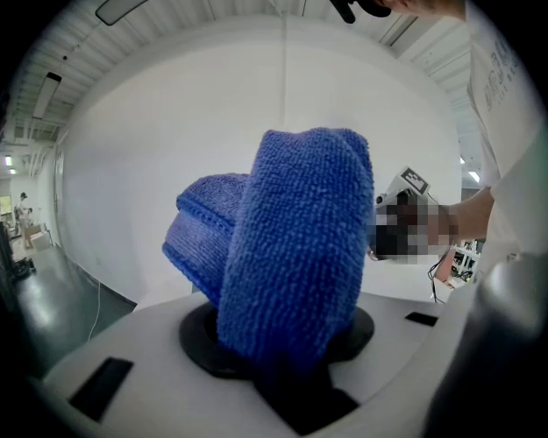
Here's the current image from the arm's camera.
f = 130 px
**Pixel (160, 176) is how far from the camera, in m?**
0.55 meters

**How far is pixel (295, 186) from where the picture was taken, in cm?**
5 centimeters

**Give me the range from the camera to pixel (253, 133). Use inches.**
21 inches

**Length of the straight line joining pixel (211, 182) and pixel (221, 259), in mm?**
46 millimeters

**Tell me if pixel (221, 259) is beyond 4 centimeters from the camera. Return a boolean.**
true

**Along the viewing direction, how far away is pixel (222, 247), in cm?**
6 centimeters

